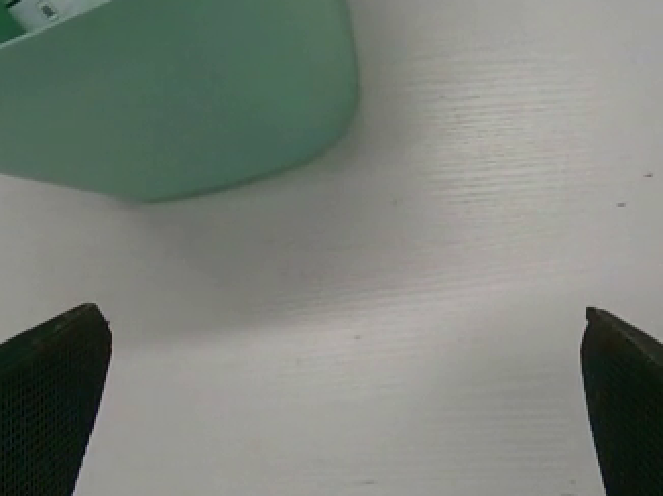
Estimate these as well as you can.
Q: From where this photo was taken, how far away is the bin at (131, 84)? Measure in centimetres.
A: Approx. 28.4 cm
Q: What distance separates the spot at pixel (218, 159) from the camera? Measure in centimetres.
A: Approx. 41.0 cm
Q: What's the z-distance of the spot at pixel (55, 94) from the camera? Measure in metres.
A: Approx. 0.273 m
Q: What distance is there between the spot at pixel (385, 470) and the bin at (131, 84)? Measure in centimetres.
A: Approx. 26.3 cm
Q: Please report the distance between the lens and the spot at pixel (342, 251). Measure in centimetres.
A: Approx. 46.4 cm
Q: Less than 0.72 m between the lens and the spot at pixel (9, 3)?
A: Yes
